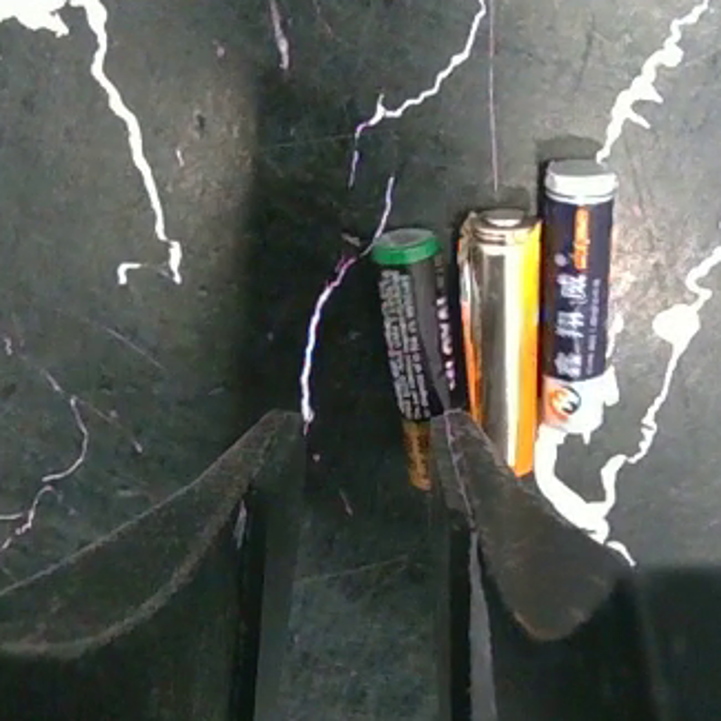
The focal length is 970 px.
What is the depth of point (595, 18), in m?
0.135
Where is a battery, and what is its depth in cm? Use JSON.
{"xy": [495, 231], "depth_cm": 14.1}
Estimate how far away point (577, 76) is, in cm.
13.8
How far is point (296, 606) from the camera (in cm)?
17.8
